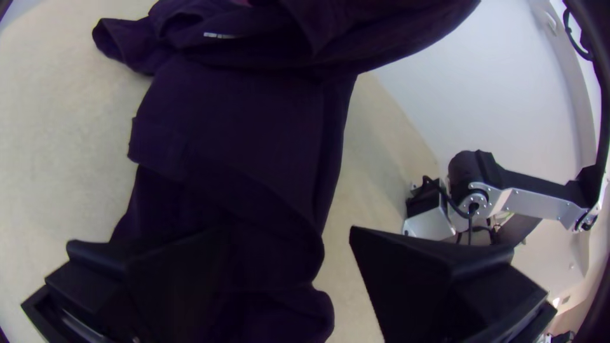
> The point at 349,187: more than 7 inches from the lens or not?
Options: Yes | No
Yes
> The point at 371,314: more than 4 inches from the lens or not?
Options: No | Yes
Yes
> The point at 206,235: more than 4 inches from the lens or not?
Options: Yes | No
No
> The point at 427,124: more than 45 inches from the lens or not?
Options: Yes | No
No
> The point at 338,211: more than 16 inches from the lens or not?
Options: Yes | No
No
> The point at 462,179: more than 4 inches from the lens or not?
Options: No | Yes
Yes
